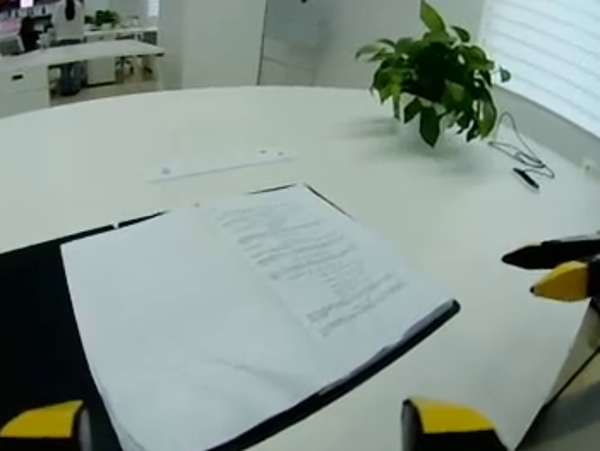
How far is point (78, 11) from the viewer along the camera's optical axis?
3.21 m

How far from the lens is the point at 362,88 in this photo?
117.32 inches

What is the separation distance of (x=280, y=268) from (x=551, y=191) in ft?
3.20

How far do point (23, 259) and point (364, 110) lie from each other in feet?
3.58

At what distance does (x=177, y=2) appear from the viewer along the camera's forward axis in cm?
239.2

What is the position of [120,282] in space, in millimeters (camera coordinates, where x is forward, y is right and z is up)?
(334, -182, -57)

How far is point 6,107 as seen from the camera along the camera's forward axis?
5.185 ft

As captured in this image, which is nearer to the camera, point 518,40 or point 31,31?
point 518,40

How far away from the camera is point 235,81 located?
2998 mm

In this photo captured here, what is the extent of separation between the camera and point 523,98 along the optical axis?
2001 mm

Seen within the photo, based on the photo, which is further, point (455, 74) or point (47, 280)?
point (455, 74)

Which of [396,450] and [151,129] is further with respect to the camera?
[151,129]

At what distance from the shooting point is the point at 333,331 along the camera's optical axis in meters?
0.33

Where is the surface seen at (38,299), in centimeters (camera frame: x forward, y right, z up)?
(29.0, -26.2, -7.4)

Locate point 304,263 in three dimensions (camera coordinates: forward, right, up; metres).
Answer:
(0.407, 0.005, -0.042)

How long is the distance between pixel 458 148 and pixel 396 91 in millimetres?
315

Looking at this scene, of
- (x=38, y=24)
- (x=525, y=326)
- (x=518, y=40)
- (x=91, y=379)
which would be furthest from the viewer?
(x=38, y=24)

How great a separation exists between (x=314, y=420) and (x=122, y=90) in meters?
4.68

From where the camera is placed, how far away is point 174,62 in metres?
2.67

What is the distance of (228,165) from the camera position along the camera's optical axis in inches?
24.16

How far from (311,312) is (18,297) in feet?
1.00

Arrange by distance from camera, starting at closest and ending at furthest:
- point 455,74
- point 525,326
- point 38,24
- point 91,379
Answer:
point 91,379 → point 525,326 → point 455,74 → point 38,24
